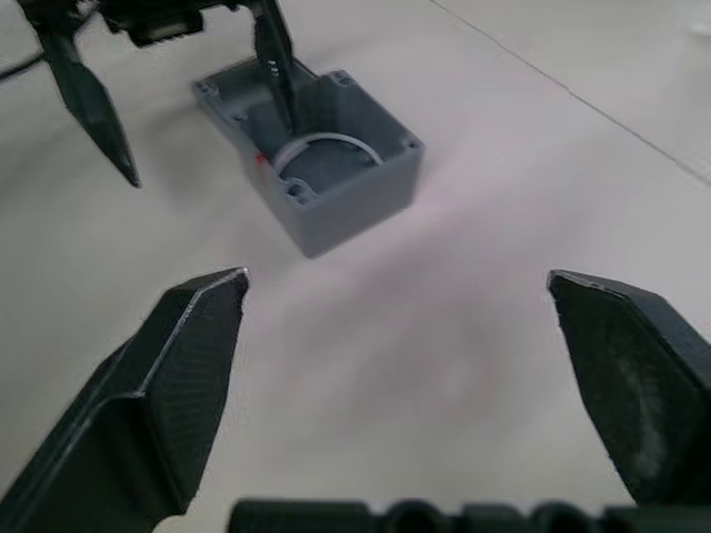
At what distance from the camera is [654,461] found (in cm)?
6.6

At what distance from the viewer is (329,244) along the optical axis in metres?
0.220

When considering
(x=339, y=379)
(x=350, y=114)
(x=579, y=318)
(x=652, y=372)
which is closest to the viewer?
(x=652, y=372)

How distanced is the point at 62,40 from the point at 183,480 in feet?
0.629

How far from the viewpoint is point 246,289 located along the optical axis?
103mm

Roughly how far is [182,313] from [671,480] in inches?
3.14

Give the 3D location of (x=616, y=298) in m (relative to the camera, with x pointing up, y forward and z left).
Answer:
(-0.006, 0.077, -0.047)

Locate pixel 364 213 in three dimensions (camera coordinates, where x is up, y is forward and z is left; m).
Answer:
(0.025, 0.217, -0.005)

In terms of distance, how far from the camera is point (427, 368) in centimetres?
18.5

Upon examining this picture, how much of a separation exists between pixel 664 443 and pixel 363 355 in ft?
0.439

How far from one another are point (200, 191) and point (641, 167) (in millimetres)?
249

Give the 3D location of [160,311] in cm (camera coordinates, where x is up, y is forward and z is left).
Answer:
(-0.8, 7.3, 3.3)

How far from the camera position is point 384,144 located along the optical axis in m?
0.231

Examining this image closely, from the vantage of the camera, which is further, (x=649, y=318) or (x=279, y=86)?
(x=279, y=86)

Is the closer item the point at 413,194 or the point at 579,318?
the point at 579,318

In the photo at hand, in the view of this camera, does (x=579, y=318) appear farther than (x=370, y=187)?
No

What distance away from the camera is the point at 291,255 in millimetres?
224

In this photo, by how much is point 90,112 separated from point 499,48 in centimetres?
26.4

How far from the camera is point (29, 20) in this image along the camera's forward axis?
0.175m

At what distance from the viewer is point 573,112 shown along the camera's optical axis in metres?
0.265

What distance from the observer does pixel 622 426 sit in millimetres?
74

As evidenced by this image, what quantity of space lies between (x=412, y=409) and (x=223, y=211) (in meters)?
0.145

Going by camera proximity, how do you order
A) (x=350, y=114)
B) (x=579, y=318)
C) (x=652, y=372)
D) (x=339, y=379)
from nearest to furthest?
(x=652, y=372), (x=579, y=318), (x=339, y=379), (x=350, y=114)
